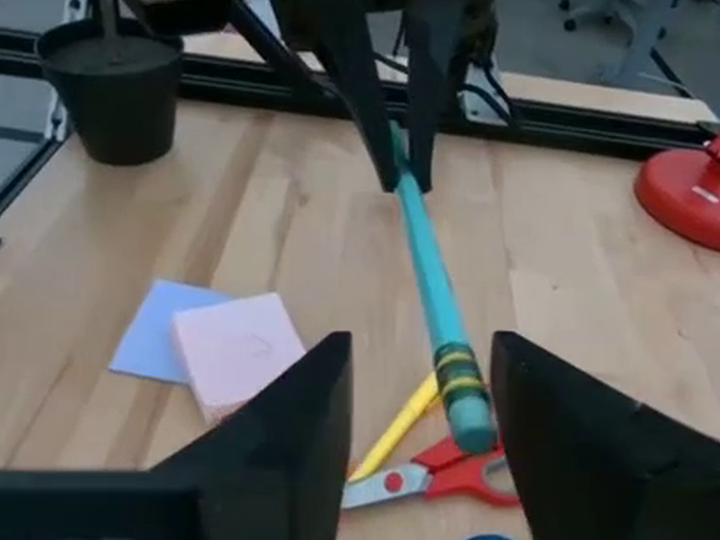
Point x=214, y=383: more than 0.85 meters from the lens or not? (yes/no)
no
